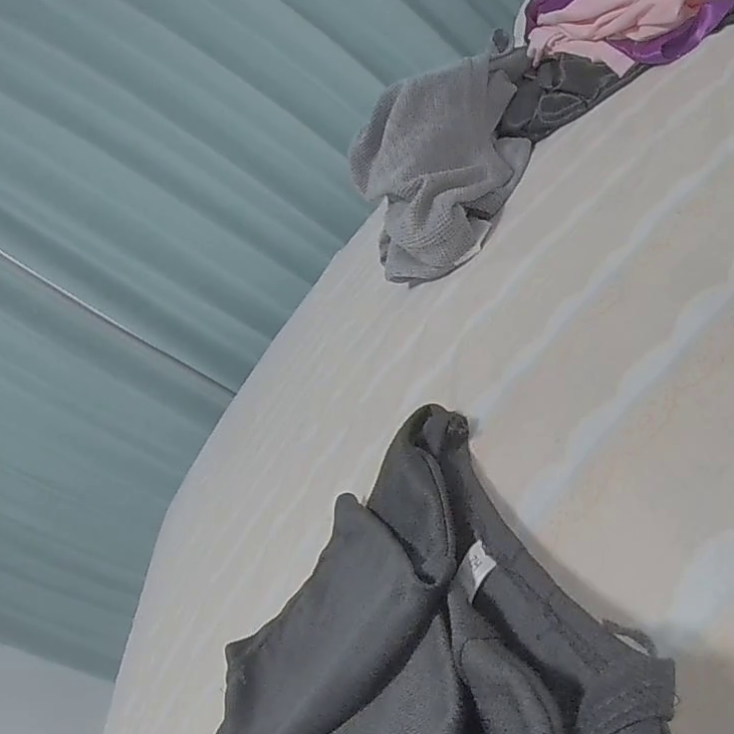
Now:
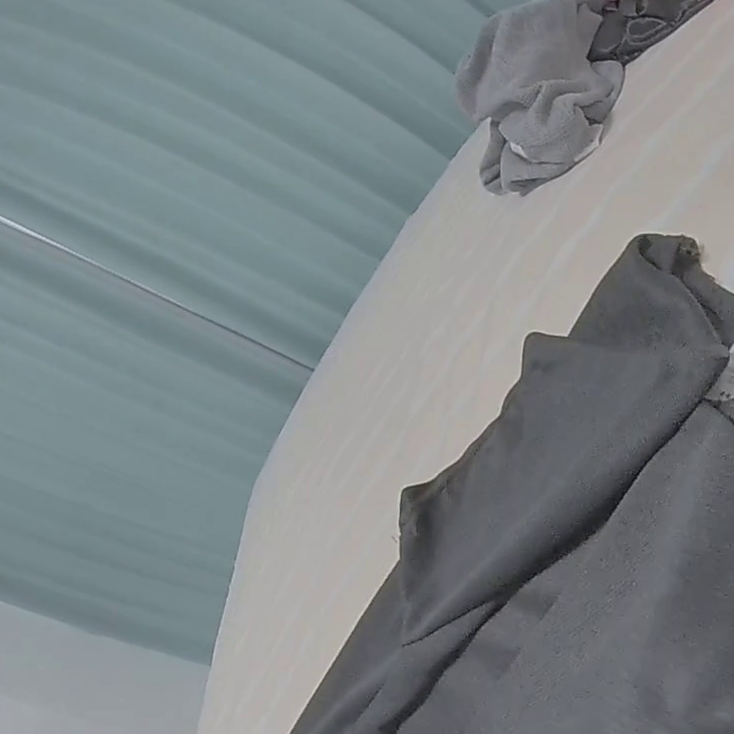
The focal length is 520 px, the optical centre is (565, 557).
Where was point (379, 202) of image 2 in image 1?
[317, 230]
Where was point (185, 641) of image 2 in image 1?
[95, 659]
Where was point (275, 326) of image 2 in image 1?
[202, 348]
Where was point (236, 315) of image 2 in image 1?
[164, 334]
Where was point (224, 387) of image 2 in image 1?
[147, 405]
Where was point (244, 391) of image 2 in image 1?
[167, 413]
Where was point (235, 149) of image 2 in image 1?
[176, 163]
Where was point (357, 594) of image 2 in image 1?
[212, 717]
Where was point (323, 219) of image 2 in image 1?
[259, 243]
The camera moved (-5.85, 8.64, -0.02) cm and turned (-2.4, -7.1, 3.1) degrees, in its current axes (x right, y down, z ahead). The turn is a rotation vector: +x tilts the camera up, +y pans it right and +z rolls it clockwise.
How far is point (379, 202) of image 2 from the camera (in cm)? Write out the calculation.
Match in image 1: (317, 230)
Lens distortion: too large to triangulate
Depth: about 129.0 cm
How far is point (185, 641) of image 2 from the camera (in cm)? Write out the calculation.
Match in image 1: (95, 659)
Lens distortion: too large to triangulate
Depth: about 210.1 cm
